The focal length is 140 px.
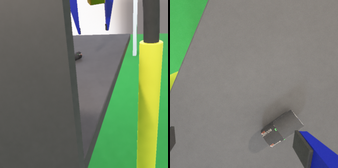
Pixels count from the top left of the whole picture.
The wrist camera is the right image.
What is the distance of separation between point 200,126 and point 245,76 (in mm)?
101

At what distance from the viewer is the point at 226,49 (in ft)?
0.590

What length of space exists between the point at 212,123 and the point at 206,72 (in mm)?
76

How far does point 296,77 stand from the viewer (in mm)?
198

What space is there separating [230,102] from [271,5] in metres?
0.132

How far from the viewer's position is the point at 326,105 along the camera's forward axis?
21.2 cm

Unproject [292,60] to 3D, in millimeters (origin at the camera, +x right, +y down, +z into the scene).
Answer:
(48, -30, 191)

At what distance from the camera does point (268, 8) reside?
17.2cm

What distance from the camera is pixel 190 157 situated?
21.8cm

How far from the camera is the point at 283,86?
0.199 meters

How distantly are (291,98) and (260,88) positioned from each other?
0.143ft

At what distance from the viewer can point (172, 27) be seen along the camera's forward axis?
2.733 ft

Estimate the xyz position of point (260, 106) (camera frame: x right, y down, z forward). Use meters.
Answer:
(0.008, 0.031, 0.204)

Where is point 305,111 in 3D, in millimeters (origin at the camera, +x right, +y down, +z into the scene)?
(69, 38, 212)

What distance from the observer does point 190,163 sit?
221 millimetres

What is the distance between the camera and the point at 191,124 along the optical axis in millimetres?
203
